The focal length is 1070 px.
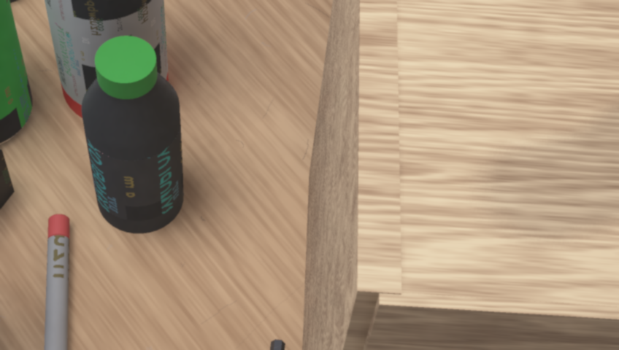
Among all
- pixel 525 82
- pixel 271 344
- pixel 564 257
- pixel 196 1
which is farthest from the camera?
pixel 196 1

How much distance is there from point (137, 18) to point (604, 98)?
316mm

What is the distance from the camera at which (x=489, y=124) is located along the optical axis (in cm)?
33.6

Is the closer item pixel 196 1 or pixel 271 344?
pixel 271 344

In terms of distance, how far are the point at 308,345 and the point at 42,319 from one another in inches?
6.20

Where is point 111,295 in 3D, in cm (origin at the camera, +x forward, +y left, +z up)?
(60.1, 11.1, -6.8)

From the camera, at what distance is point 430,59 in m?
0.349

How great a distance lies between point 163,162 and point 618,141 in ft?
0.967

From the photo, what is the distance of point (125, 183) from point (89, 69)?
81 mm

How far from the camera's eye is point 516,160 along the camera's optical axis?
0.329 metres

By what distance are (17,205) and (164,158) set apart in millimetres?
113

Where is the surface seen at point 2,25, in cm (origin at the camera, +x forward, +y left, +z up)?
(57.9, 16.6, 8.1)

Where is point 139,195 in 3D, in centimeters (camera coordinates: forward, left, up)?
(58.9, 9.3, -1.1)

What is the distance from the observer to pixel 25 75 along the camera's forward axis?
2.087ft

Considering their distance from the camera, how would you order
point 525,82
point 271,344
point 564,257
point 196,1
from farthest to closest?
point 196,1, point 271,344, point 525,82, point 564,257

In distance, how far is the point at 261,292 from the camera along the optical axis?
609mm

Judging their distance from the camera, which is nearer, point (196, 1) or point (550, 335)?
point (550, 335)

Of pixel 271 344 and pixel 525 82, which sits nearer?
pixel 525 82

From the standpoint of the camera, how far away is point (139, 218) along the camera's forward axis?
609mm

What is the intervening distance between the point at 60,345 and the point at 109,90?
0.143 meters

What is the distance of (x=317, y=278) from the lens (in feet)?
1.628

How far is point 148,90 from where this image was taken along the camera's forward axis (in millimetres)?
534

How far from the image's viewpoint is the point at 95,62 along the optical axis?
52.6 centimetres
